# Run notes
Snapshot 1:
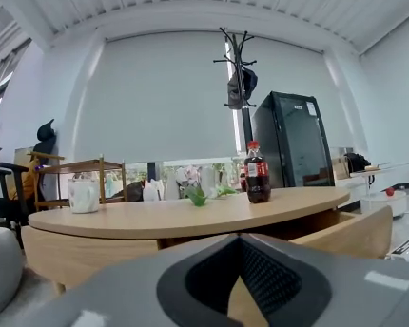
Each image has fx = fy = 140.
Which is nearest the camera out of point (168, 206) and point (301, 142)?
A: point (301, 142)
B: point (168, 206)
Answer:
B: point (168, 206)
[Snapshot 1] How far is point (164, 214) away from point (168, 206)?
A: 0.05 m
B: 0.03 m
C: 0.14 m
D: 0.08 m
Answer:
C: 0.14 m
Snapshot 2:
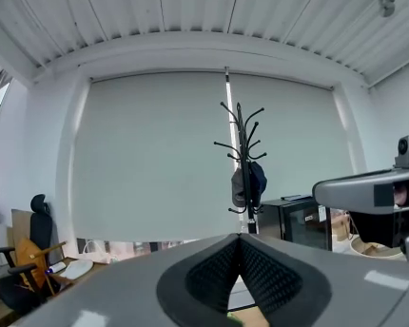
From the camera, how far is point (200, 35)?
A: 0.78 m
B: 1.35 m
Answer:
B: 1.35 m
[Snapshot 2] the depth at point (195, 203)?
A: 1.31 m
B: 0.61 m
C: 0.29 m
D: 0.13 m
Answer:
A: 1.31 m
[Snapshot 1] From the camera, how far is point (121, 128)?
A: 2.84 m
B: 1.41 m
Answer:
B: 1.41 m
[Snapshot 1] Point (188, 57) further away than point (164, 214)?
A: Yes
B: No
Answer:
A: Yes
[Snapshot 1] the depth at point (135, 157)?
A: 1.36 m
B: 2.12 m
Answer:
A: 1.36 m
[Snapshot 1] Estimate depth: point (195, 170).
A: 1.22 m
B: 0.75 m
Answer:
A: 1.22 m
